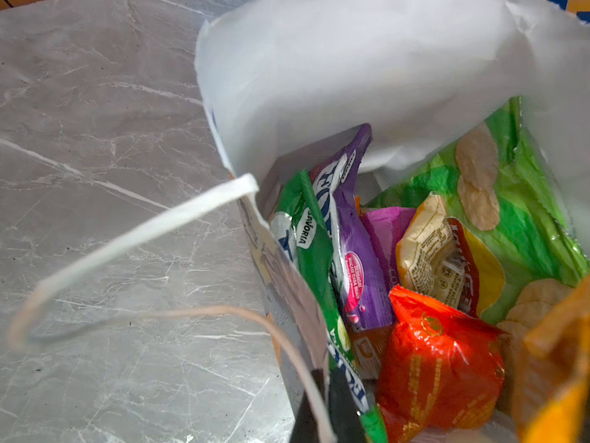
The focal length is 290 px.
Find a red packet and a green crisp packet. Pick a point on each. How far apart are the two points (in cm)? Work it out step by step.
Red packet: pixel (438, 359), depth ≈ 14.7 cm
Green crisp packet: pixel (525, 219), depth ≈ 16.6 cm
Difference in the image plane ≈ 8.9 cm
Depth difference = 16.6 − 14.7 = 1.9 cm
Straight-line distance = √(difference in the image plane² + depth difference²) = √(8.9² + 1.9²) = 9.1 cm
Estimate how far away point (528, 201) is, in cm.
16.0
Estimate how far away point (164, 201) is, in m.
0.328
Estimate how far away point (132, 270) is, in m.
0.308
